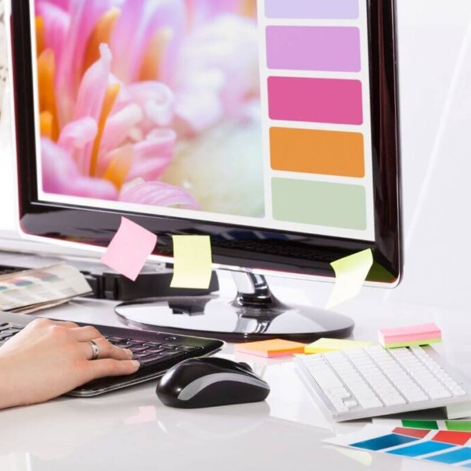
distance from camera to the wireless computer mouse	1.22 m
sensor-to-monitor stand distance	1.53 m
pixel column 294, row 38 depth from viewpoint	1.41 m
